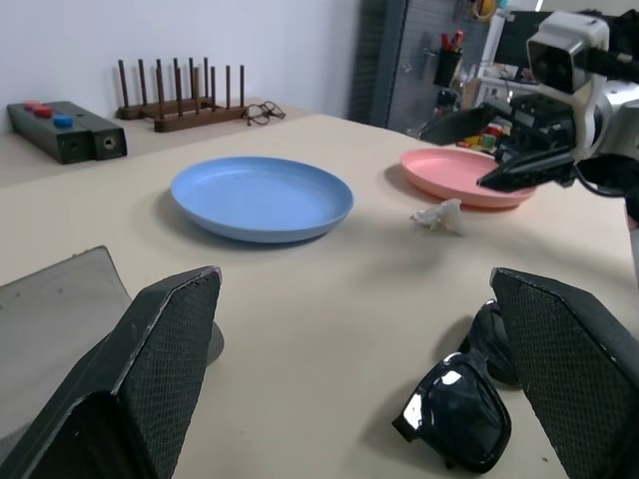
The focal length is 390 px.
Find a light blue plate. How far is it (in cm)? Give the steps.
Pixel: (247, 199)
Edges: (176, 200), (352, 200)
Span in pixels = 352 − 176 = 176 px
Physical span ≈ 18.3 cm
Depth = focal length × physical span / span in pixels = 390 × 18.3 / 176 = 40.6 cm
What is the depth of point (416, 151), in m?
0.65
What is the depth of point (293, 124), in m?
0.81
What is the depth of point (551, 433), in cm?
7.6
